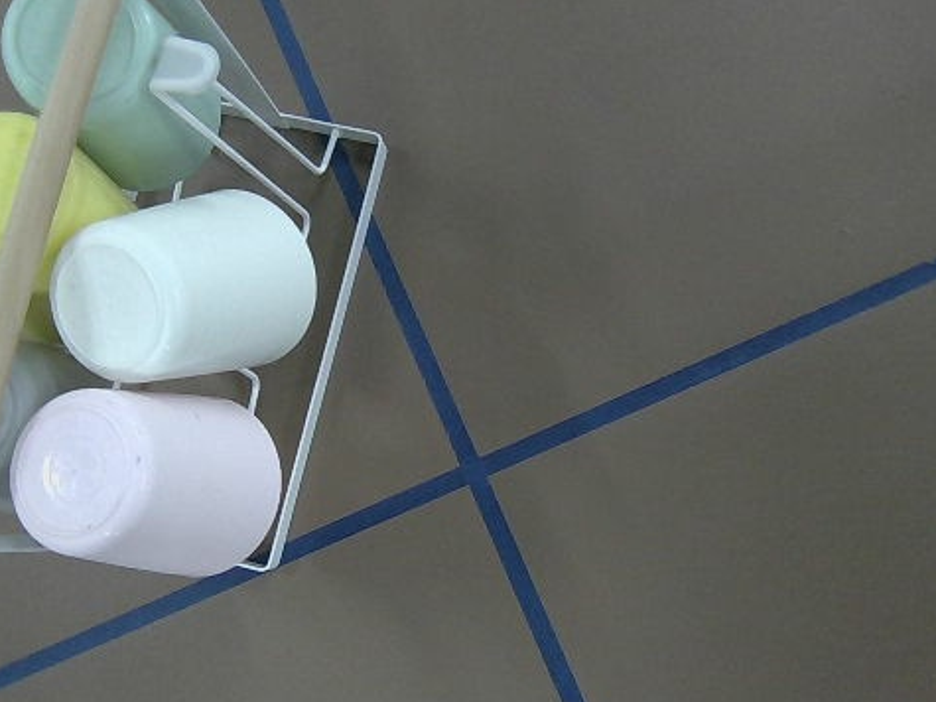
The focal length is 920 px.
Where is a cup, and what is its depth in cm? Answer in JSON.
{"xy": [160, 484], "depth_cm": 30.9}
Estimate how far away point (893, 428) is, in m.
0.420
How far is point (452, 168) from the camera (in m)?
0.468
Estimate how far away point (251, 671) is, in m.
0.456
